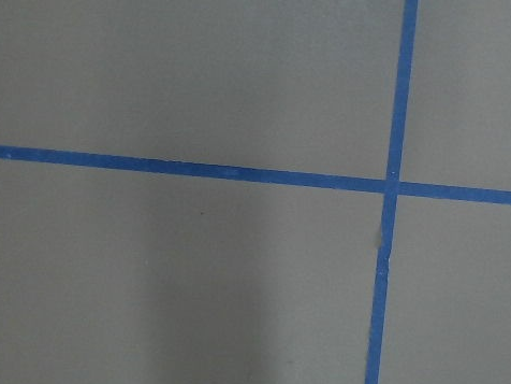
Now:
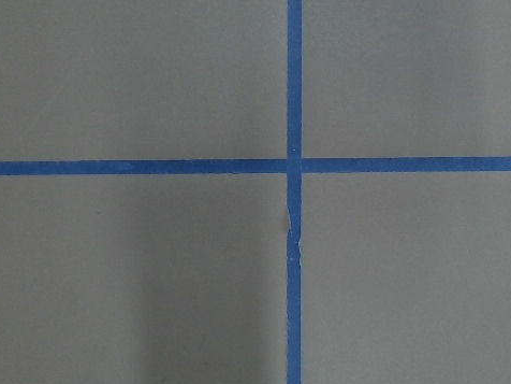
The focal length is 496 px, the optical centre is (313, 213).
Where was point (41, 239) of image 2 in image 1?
[144, 233]
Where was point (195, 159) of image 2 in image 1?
[300, 172]
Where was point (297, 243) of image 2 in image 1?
[387, 259]
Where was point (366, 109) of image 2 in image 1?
[464, 141]
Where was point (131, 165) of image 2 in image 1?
[238, 171]
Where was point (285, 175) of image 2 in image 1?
[382, 195]
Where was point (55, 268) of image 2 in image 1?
[156, 261]
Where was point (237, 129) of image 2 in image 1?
[342, 148]
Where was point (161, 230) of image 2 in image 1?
[261, 235]
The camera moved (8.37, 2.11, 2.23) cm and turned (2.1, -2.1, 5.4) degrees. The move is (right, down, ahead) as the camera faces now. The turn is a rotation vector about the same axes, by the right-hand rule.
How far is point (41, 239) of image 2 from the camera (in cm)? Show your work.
In image 1: (144, 233)
Lens distortion: small
Corrected for the turn = (144, 233) rotated by (-2.1, 2.1, -5.4) degrees = (167, 266)
Parallax in x = 167 - 41 = 126 px
Pixels from centre = 167 - 313 = -146 px
Depth = (focal length * move right - pixels from centre * move ahead) / parallax = (496 * 8.37 - (-146) * 2.23) / 126 = (4151.52 - (-325.58)) / 126 = 4477.1 / 126 = 35.5 cm
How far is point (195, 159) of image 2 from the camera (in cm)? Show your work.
In image 1: (300, 172)
Lens distortion: small
Corrected for the turn = (300, 172) rotated by (-2.1, 2.1, -5.4) degrees = (315, 191)
Parallax in x = 315 - 195 = 120 px
Pixels from centre = 315 - 313 = 2 px
Depth = (focal length * move right - pixels from centre * move ahead) / parallax = (496 * 8.37 - 2 * 2.23) / 120 = (4151.52 - 4.46) / 120 = 4147.06 / 120 = 34.6 cm
